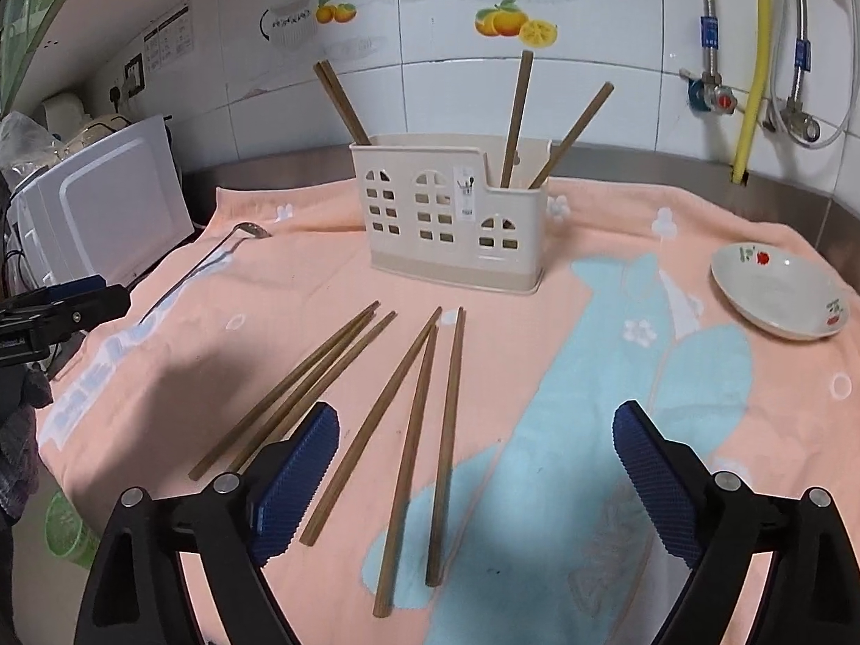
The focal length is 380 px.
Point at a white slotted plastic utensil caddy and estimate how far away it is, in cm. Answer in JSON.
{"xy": [435, 218], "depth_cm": 34.8}
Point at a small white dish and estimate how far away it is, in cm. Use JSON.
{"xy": [787, 295], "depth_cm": 32.8}
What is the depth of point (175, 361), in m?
0.29
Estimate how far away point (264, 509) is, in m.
0.06
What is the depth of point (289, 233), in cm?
49.8
